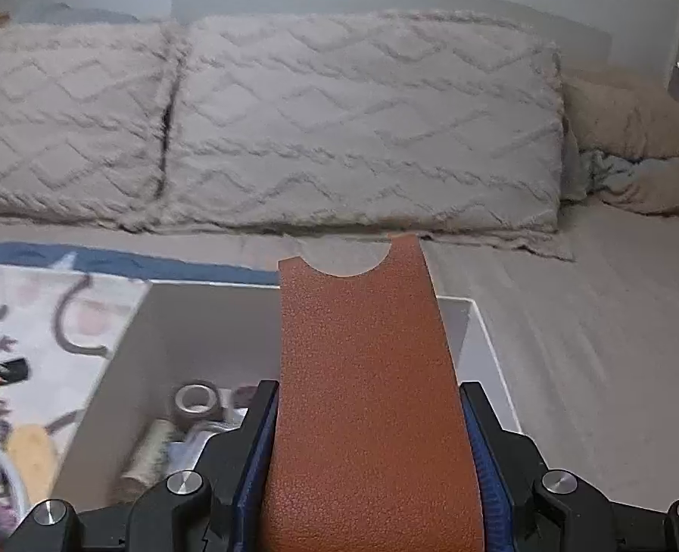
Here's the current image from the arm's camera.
I want the one farther from the camera, the brown leather case seen at (x=371, y=435) or the spot at pixel (x=34, y=270).
A) the brown leather case seen at (x=371, y=435)
B) the spot at pixel (x=34, y=270)
Answer: B)
I want the one farther from the camera, the spot at pixel (x=119, y=20) or the spot at pixel (x=143, y=313).
A) the spot at pixel (x=143, y=313)
B) the spot at pixel (x=119, y=20)
Answer: B)
I want the one farther from the camera, the spot at pixel (x=232, y=304) or the spot at pixel (x=533, y=202).
A) the spot at pixel (x=232, y=304)
B) the spot at pixel (x=533, y=202)
Answer: B)
I want the one farther from the camera, the spot at pixel (x=413, y=368) or the spot at pixel (x=266, y=188).
A) the spot at pixel (x=413, y=368)
B) the spot at pixel (x=266, y=188)
Answer: B)
need distance the spot at pixel (x=34, y=270) to the brown leather case seen at (x=371, y=435)
A) 7 in
B) 21 in
C) 37 in
D) 12 in
Answer: B)
What's the distance between the spot at pixel (x=266, y=188) and the spot at pixel (x=533, y=202)?
A) 17 in
B) 11 in
Answer: A)
